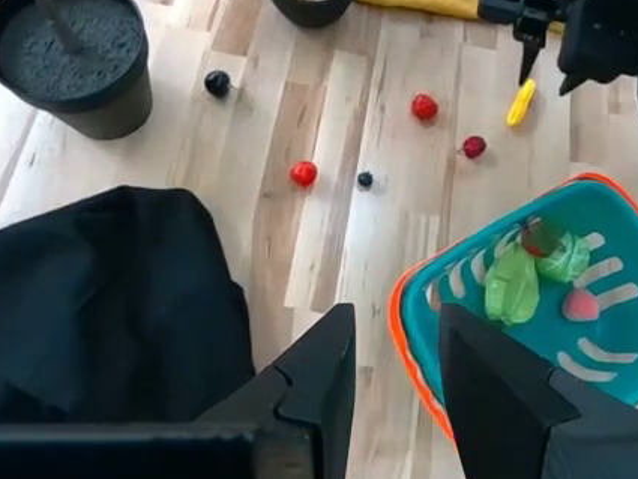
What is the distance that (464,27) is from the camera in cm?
53.7

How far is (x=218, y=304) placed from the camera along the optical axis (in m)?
0.413

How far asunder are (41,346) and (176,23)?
1.120 feet

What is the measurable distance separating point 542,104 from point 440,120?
0.392 feet

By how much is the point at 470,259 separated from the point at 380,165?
0.419 ft

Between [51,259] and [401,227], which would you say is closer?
[51,259]

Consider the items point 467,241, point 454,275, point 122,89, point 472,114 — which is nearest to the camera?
point 467,241

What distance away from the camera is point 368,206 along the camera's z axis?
471mm

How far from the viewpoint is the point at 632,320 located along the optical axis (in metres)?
0.408

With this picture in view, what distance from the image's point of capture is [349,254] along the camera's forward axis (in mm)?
457

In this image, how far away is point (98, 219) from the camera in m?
0.423

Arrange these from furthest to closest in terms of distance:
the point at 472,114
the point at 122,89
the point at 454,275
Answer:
1. the point at 472,114
2. the point at 454,275
3. the point at 122,89

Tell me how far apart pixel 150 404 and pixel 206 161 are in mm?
224

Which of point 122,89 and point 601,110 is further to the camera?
point 601,110

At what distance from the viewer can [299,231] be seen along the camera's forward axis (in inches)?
18.17

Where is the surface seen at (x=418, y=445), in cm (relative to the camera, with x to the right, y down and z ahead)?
(8.6, 17.8, 41.2)

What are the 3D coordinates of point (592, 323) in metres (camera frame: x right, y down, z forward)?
(0.259, 0.080, 0.438)

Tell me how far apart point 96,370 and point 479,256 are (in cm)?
33.9

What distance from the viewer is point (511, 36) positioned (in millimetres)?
536

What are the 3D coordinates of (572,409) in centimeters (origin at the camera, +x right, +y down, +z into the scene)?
(3.2, 2.2, 5.9)

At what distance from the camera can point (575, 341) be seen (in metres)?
0.437

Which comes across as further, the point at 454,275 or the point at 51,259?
the point at 454,275

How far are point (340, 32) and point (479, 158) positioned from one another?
20.4 cm
